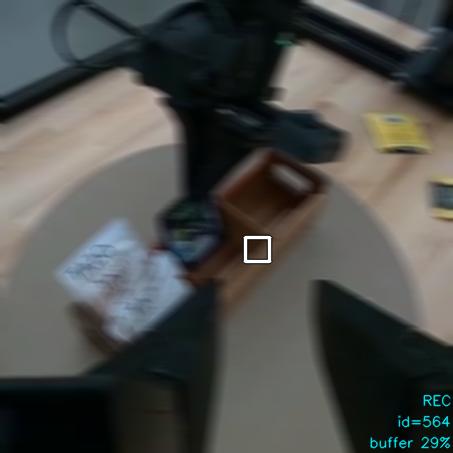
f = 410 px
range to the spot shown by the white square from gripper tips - 26.8 cm
